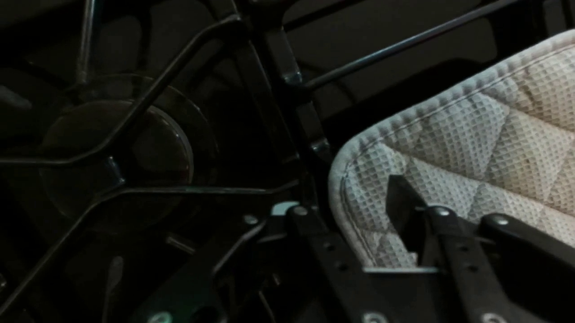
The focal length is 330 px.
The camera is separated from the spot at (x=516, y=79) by 7.9 inches.
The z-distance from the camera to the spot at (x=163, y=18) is 8.8 inches.
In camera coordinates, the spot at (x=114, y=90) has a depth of 8.7 inches.
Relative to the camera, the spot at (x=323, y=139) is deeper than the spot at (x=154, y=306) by 5.9 inches.
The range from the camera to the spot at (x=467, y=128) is 8.0 inches.
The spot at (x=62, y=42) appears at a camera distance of 8.8 inches.
